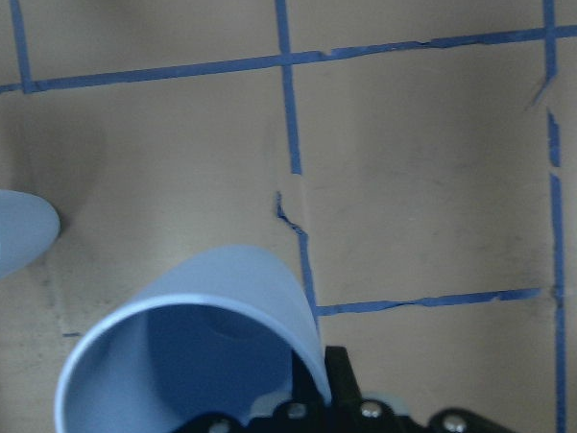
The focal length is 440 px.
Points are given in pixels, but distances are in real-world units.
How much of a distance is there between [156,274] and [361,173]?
0.217 m

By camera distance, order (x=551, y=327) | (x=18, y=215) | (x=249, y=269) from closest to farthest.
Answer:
1. (x=249, y=269)
2. (x=18, y=215)
3. (x=551, y=327)

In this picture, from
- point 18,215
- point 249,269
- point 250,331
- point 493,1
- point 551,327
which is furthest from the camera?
point 551,327

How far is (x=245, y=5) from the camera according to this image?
391 mm

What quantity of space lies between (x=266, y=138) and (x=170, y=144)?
89mm

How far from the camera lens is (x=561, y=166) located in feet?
1.324

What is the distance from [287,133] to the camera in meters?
0.407

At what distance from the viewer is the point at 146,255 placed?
0.427 metres

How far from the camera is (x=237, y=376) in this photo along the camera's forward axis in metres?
0.205

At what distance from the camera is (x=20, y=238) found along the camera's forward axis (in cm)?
35.3

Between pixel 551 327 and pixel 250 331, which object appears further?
pixel 551 327

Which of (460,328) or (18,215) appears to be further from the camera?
(460,328)

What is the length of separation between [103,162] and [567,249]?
44.3 centimetres

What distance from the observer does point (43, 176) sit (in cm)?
41.9

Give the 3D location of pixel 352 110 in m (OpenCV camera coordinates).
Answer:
(0.058, -0.096, 0.402)

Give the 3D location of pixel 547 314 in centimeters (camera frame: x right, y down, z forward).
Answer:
(24.8, 9.4, 42.4)

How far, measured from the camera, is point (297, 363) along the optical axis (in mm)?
145

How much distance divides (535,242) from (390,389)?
0.198 metres

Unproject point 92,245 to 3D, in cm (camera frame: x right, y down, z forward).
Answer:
(-18.8, 2.8, 42.7)

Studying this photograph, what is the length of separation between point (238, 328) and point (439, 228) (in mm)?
257

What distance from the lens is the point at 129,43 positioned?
0.399 metres

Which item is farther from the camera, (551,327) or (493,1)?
(551,327)

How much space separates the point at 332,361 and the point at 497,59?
1.163 ft
